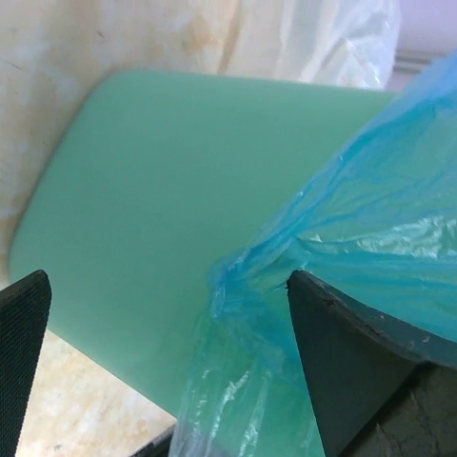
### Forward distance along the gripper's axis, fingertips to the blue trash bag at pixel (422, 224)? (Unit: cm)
1.3

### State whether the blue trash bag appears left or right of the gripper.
right

